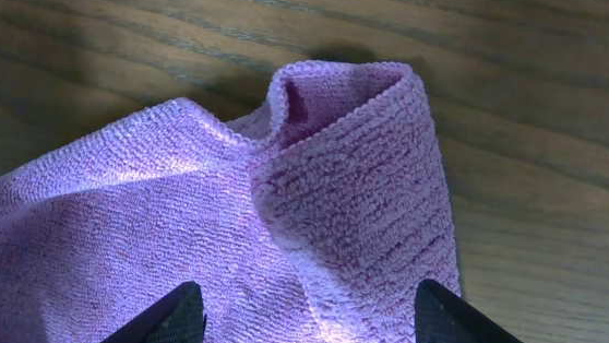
I want to know how far the spot at pixel (580, 203) is from the camera. Measure in cm. Digits only.
13.9

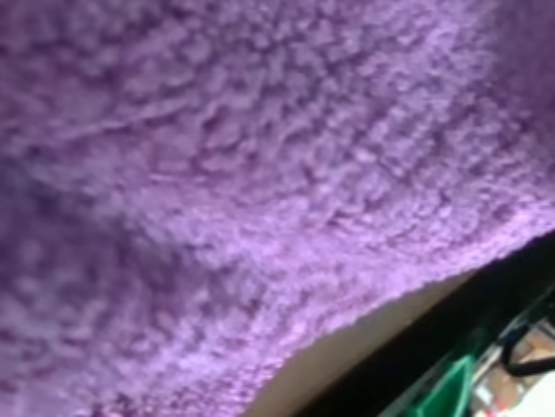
I want to know how far the spot at pixel (265, 36) is from the camera. Measure in cm. Digits only.
6.8

